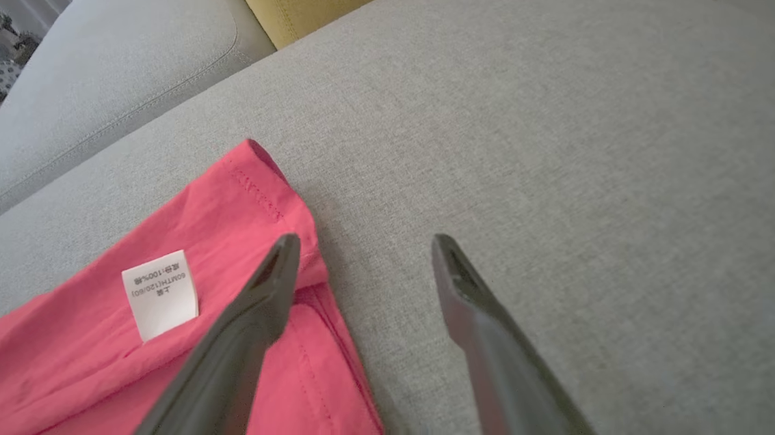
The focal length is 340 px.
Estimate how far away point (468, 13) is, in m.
0.252
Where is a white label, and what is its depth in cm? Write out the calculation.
Position in the image: (161, 293)
Edge pixels: (150, 260), (173, 327)
Apparent span = √((173 - 150)² + (327 - 260)²) = 71 px
True span ≈ 3.1 cm
Distance = focal length × true span / apparent span = 340 × 3.1 / 71 = 14.8 cm
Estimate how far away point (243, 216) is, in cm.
16.4
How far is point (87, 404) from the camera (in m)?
0.139
